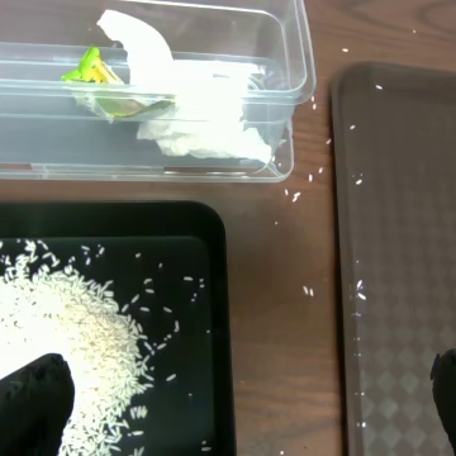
With the gripper as reference, the black tray at 185,255 sits to the left.
Measured sideways from the fingers, the position of the yellow-green wrapper at 96,69 is 133 millimeters left.
For the TCP to aim directly at the crumpled white tissue at 198,107, the required in-plane correction is 34 millimeters left and 24 millimeters up.
The axial distance from the jaws to the yellow-green wrapper at 96,69 is 308 millimeters.
